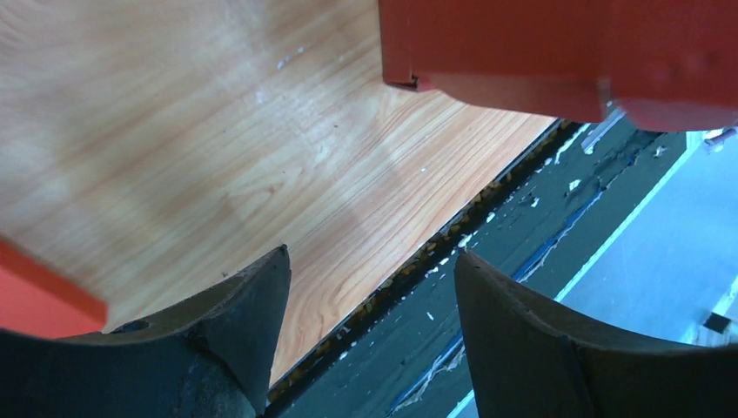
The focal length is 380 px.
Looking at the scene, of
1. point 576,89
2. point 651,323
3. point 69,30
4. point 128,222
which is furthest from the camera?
point 651,323

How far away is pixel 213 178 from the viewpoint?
0.464 feet

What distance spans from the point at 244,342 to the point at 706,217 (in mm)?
548

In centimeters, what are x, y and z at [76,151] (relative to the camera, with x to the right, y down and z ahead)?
(-9.4, -1.9, 11.7)

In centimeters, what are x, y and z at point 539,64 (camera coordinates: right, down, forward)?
(4.0, -3.6, 9.2)

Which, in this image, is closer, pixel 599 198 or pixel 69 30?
pixel 69 30

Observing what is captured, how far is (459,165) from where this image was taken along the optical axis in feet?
0.678

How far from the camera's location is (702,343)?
1.987 feet

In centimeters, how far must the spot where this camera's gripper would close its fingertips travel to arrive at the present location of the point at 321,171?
4.4

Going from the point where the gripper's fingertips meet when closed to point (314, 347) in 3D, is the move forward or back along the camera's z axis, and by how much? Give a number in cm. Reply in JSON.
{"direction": "forward", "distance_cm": 4.3}

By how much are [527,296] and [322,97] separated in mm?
108

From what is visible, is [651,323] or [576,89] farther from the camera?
[651,323]

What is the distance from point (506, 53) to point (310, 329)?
14.9 cm

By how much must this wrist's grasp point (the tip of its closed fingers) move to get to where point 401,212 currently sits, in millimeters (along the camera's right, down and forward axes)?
(15, -18, 45)

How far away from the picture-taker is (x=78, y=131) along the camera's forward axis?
0.116 meters

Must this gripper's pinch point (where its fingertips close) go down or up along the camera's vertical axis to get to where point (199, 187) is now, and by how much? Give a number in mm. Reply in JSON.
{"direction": "up", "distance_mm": 27}

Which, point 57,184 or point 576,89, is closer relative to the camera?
point 576,89

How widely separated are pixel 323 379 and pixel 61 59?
0.175 meters

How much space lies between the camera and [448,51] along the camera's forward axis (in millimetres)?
123

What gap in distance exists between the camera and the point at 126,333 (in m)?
0.068

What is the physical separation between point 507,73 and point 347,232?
0.104 meters

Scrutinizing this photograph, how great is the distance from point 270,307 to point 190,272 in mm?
50

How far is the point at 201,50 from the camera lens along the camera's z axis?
12.7 cm

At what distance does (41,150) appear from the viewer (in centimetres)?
11.3

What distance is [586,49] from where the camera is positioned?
0.080 metres

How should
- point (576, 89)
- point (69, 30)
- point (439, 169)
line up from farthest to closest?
point (439, 169) → point (69, 30) → point (576, 89)

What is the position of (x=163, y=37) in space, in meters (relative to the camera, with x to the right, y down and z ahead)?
(-0.068, -0.056, 0.120)
